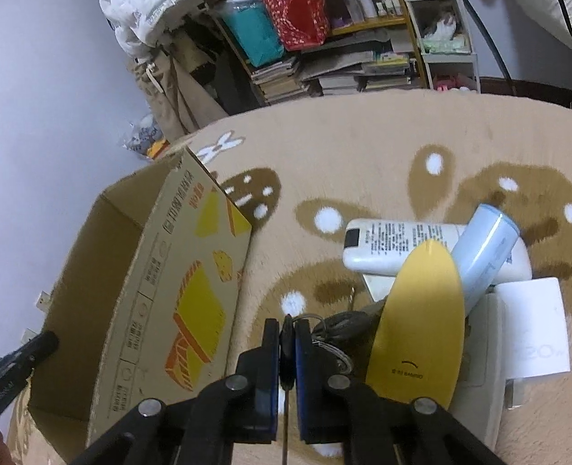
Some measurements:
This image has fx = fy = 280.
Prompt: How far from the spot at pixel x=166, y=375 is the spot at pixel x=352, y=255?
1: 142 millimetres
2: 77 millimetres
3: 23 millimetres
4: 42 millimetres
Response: 1: 142 millimetres

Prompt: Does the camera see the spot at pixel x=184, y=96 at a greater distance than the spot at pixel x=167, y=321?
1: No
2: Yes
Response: 2: Yes

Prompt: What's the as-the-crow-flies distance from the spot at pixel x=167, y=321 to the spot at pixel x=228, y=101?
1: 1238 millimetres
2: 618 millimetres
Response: 1: 1238 millimetres

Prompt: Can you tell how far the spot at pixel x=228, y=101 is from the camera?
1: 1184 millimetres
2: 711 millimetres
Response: 1: 1184 millimetres

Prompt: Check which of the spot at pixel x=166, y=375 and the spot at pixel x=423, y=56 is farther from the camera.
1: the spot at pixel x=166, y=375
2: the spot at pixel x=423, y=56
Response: 2: the spot at pixel x=423, y=56

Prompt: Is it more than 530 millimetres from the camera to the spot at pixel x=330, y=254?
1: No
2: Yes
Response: 1: No

